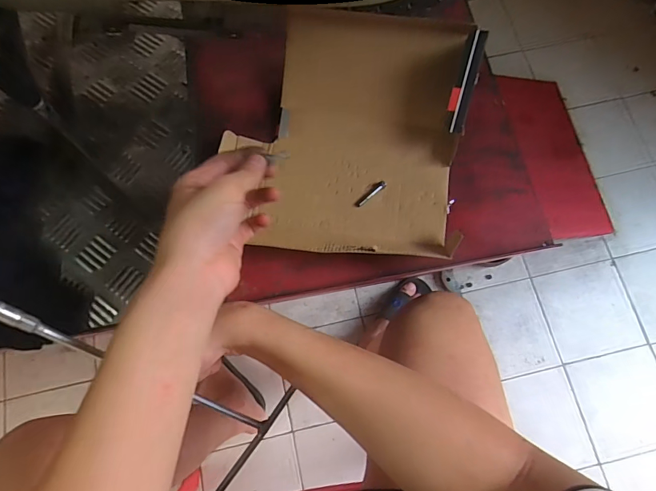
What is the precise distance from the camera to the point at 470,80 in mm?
410

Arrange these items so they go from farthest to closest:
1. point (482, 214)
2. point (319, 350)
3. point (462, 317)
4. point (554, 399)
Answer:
1. point (554, 399)
2. point (482, 214)
3. point (462, 317)
4. point (319, 350)

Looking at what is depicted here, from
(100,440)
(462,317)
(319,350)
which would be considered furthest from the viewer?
(462,317)

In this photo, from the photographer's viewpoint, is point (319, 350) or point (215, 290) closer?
point (215, 290)

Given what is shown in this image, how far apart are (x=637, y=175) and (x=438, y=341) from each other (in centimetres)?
89.3

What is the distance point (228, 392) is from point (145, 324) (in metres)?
0.55

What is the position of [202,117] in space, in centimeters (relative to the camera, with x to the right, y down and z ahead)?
(-15.5, -15.8, 49.4)

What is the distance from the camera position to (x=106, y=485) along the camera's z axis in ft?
0.72

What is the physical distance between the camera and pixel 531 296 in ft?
2.92

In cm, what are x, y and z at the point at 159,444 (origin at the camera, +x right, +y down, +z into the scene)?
(-10.1, 11.9, 23.8)

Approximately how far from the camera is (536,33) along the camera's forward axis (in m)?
1.02

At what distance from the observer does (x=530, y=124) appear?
0.98 m

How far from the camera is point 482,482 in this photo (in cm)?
27.0

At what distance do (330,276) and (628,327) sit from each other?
790 millimetres

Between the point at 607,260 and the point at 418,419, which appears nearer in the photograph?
the point at 418,419

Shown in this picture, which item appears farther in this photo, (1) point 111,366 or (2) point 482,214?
(2) point 482,214

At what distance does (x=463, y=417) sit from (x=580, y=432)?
2.236 ft

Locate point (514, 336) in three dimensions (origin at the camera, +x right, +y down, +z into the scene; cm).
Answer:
(41.1, 20.1, 87.7)

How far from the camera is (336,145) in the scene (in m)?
0.47

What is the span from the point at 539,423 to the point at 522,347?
0.15 meters

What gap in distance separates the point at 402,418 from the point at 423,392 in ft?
0.09

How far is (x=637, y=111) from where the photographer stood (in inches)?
37.86

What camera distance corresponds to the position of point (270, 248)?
424 mm
